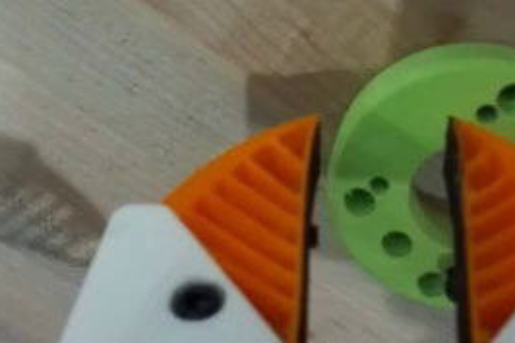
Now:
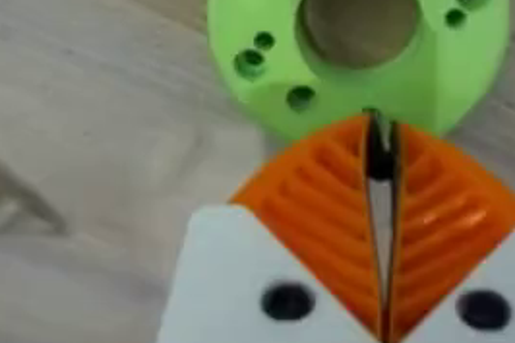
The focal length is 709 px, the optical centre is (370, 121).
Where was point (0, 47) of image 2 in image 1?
[126, 101]
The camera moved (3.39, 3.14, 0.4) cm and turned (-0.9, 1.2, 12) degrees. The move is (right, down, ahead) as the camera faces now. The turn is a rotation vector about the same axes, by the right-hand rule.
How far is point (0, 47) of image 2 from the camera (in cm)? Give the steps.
Same point in image 1: (126, 101)
Lens distortion: small
Corrected for the turn = (126, 101) rotated by (0.9, -1.2, -12) degrees = (109, 143)
Parallax in x = 109 - 0 = 109 px
Pixels from centre = 109 - 370 = -261 px
Depth = (focal length * move right - pixels from centre * move ahead) / parallax = (709 * 3.39 - (-261) * 0.4) / 109 = (2403.51 - (-104.4)) / 109 = 2507.91 / 109 = 23.0 cm
